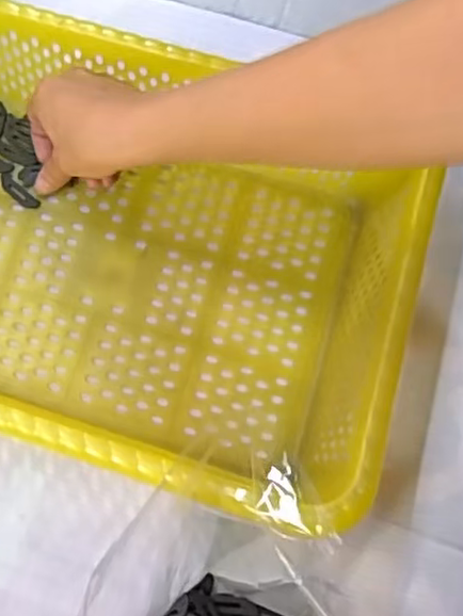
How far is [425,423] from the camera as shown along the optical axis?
46.7cm

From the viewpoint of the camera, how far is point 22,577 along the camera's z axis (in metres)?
0.417

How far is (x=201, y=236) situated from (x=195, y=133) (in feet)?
0.411

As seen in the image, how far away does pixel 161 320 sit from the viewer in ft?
1.538

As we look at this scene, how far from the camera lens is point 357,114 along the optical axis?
327 mm

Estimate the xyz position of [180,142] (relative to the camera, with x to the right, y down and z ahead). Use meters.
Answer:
(-0.029, -0.091, 0.377)

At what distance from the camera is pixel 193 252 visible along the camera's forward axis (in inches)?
19.07

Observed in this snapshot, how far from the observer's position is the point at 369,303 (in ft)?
1.439

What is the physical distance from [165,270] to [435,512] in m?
0.231

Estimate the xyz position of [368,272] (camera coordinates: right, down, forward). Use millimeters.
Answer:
(85, -23, 456)

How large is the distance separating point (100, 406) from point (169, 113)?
192 millimetres

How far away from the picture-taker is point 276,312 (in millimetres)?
478

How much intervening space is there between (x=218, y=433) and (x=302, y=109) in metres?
0.215

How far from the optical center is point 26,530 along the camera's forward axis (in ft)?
1.391

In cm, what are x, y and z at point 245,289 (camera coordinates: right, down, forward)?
(0.8, -1.3, 48.0)

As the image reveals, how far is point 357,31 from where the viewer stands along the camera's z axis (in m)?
0.323

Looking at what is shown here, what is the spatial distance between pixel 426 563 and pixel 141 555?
6.82 inches

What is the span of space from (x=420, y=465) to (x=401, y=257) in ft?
0.459
